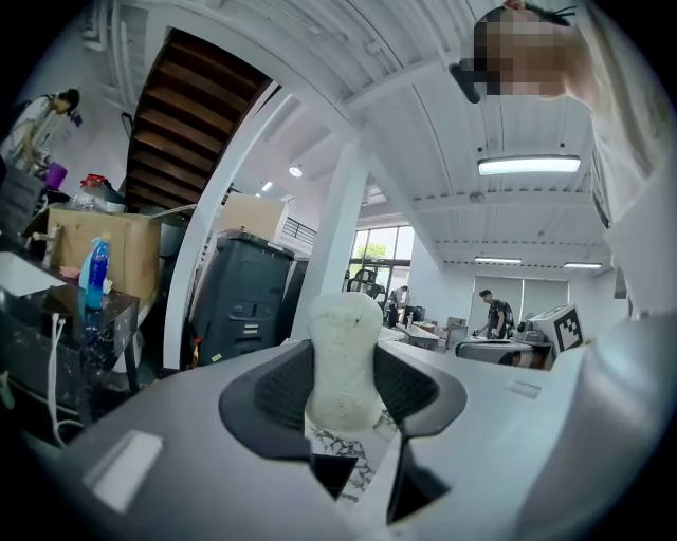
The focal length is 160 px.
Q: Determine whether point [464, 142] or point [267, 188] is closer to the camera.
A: Of point [464, 142] and point [267, 188], the one in front from the camera's view is point [464, 142].
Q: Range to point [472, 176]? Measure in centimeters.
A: The distance between the camera and point [472, 176] comes out to 160 cm.
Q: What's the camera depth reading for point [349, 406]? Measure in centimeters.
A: The distance from the camera to point [349, 406] is 8 cm.
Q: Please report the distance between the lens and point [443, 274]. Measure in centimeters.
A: Measured from the camera, point [443, 274] is 501 cm away.
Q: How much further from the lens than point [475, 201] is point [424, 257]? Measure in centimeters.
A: The range offset of point [424, 257] beyond point [475, 201] is 399 cm.
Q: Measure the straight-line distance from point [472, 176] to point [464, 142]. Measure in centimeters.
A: The actual distance between point [472, 176] and point [464, 142] is close to 58 cm.
